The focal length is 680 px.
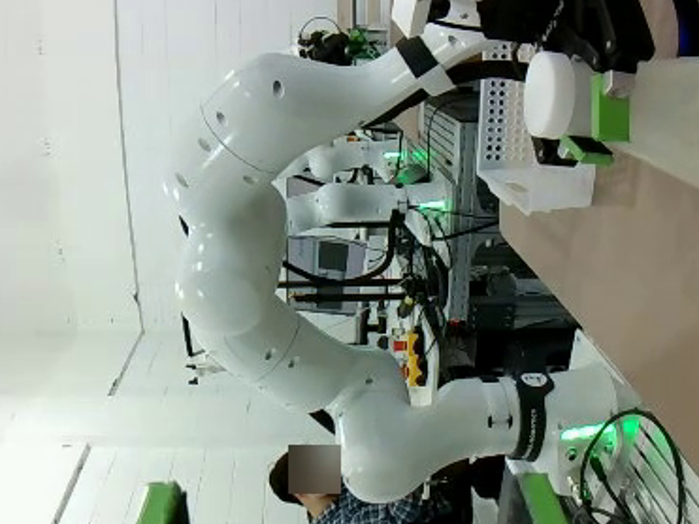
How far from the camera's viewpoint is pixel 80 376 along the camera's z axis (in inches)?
174.72

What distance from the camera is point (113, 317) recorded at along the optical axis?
4977 mm

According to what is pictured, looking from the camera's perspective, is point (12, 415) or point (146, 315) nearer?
point (12, 415)

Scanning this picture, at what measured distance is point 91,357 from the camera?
4.690 meters

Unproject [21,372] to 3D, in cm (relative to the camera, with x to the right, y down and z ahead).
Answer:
(-234.3, 75.7, 443.3)

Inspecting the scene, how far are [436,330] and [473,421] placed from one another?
4.129ft

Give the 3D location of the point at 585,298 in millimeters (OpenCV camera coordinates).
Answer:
(260, 37, 721)

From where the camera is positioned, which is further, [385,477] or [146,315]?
[146,315]

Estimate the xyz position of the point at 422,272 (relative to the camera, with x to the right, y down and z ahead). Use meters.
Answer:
(0.247, 0.033, 2.281)

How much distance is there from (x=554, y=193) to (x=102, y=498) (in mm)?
3286

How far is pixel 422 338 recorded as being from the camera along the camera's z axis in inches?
85.99

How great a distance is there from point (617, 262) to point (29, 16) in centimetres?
454.0

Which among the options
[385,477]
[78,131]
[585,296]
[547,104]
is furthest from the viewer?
[78,131]

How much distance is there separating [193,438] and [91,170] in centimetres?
203.2

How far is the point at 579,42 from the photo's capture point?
15.49 inches

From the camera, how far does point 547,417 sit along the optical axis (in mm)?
889

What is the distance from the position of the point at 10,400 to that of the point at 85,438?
745mm

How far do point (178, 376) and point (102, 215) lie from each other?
1.279 metres

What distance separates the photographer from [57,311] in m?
4.875

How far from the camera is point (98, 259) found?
188.43 inches

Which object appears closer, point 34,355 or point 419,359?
point 419,359

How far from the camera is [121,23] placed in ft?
13.837

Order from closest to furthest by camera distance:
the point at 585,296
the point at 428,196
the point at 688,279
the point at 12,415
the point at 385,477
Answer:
the point at 688,279 < the point at 585,296 < the point at 385,477 < the point at 428,196 < the point at 12,415
